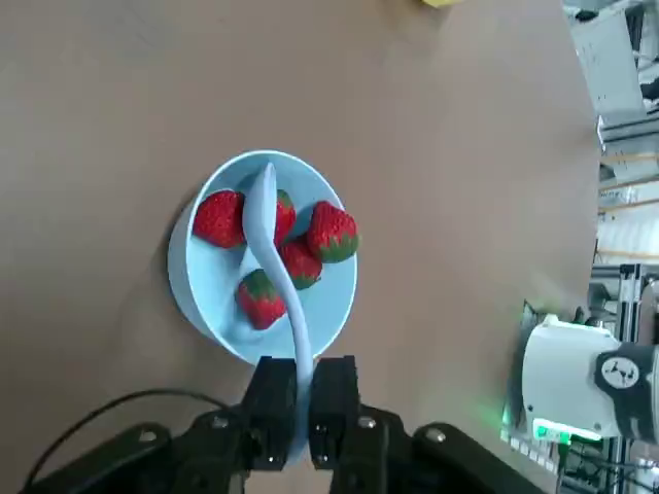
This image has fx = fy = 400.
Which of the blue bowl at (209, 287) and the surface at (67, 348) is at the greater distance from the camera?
blue bowl at (209, 287)
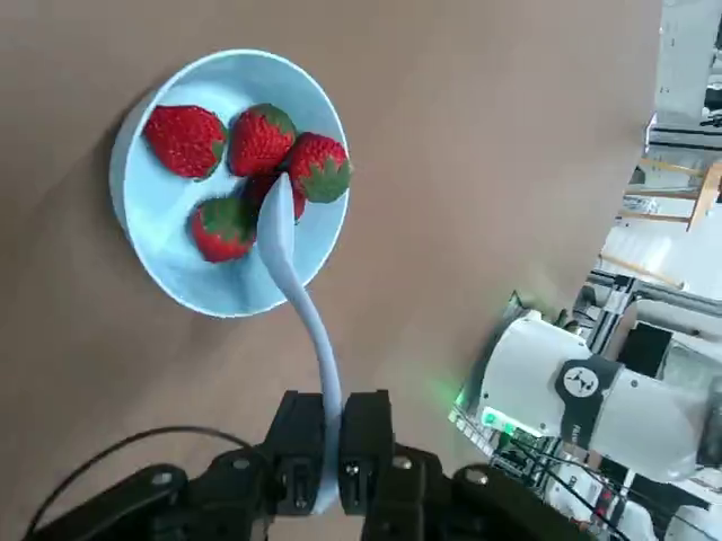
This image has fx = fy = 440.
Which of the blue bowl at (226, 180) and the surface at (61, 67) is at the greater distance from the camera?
blue bowl at (226, 180)
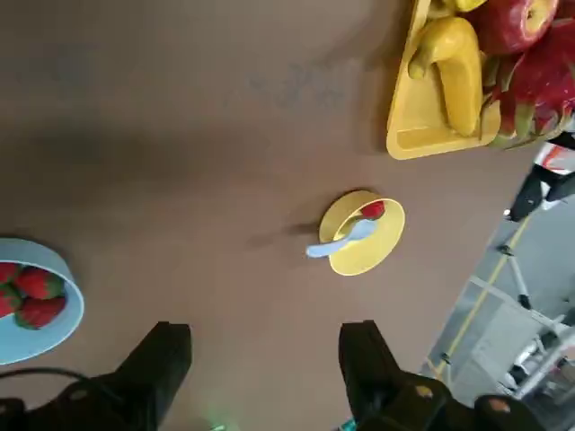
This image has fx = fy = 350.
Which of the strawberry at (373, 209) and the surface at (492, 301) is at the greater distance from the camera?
surface at (492, 301)
